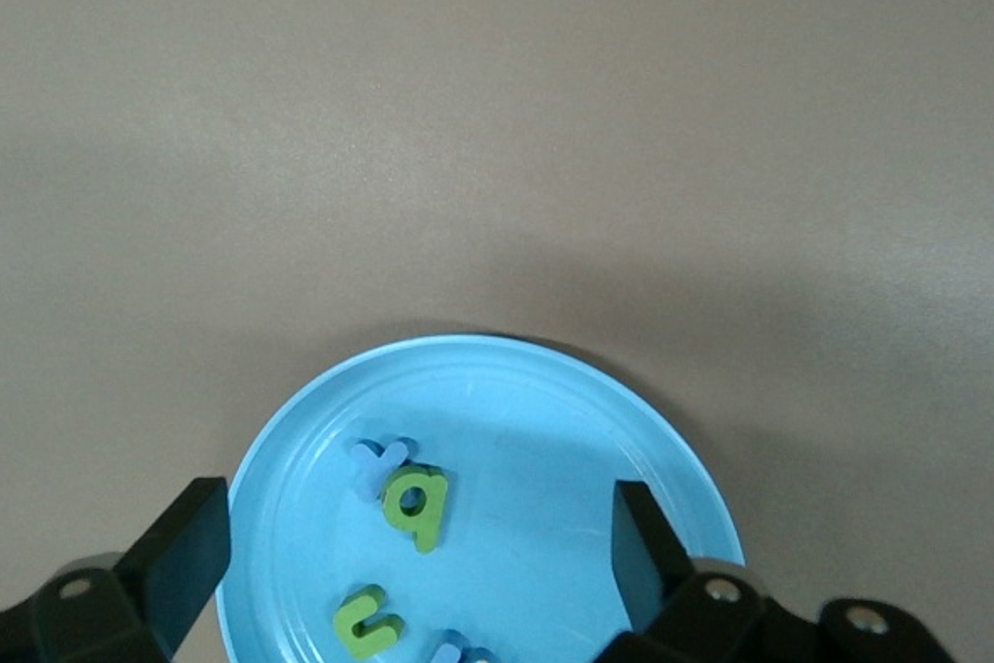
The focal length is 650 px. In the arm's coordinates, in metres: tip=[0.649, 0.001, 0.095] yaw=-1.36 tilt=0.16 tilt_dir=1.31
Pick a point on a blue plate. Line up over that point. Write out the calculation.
Blue plate: pixel (532, 434)
Spot straight below the gripper: (470, 422)
Offset right in the image ≈ 0.025 m
Offset up in the image ≈ -0.004 m
Image right, in the arm's axes = (cos(yaw), sin(yaw)) = (cos(-1.36), sin(-1.36)) = (0.209, -0.978)
Image up, in the arm's axes = (-sin(yaw), cos(yaw)) = (0.978, 0.209)
Move = offset right · image right + offset up · image up = 0.025 · (0.209, -0.978) + (-0.004) · (0.978, 0.209) = (0.001, -0.025) m
Goal = tip + move = (0.649, 0.001) + (0.001, -0.025) = (0.650, -0.024) m
Distance to move = √(0.001² + (-0.025)²) = 0.025 m
Lined up to begin with (within 0.02 m)? 0.025 ≥ 0.02, so no
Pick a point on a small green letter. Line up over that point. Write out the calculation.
Small green letter: pixel (416, 514)
Spot straight below the gripper: (470, 422)
Offset right in the image ≈ -0.020 m
Offset up in the image ≈ -0.033 m
Image right, in the arm's axes = (cos(yaw), sin(yaw)) = (cos(-1.36), sin(-1.36)) = (0.209, -0.978)
Image up, in the arm's axes = (-sin(yaw), cos(yaw)) = (0.978, 0.209)
Move = offset right · image right + offset up · image up = -0.020 · (0.209, -0.978) + (-0.033) · (0.978, 0.209) = (-0.036, 0.013) m
Goal = tip + move = (0.649, 0.001) + (-0.036, 0.013) = (0.613, 0.014) m
Distance to move = √((-0.036)² + 0.013²) = 0.038 m
Lined up to begin with (within 0.02 m)? 0.038 ≥ 0.02, so no
